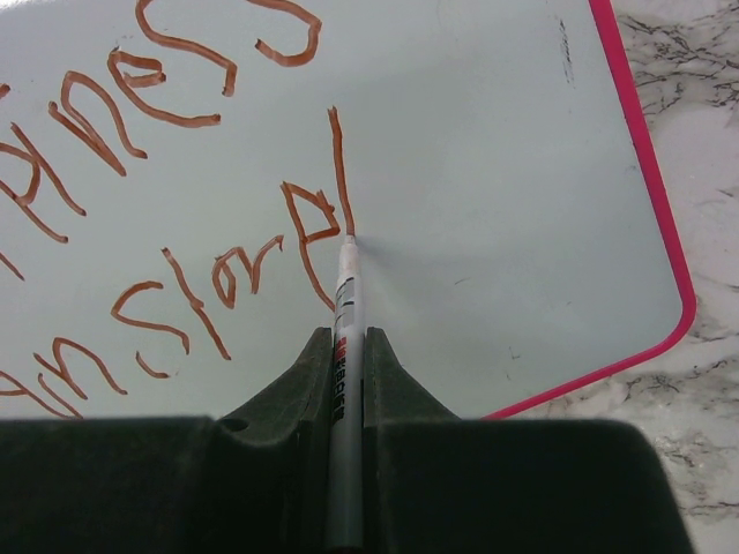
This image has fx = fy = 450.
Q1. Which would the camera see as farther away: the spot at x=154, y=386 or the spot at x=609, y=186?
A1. spot at x=154, y=386

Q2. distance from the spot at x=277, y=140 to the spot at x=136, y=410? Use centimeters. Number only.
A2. 16.8

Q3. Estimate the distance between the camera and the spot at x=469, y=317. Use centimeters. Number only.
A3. 21.1

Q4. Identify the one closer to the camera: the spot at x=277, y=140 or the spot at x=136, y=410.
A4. spot at x=277, y=140

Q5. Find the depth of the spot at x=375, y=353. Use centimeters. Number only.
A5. 11.7

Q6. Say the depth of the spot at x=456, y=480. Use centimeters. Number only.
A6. 3.2

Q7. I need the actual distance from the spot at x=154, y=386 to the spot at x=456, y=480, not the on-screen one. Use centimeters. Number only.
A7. 23.6

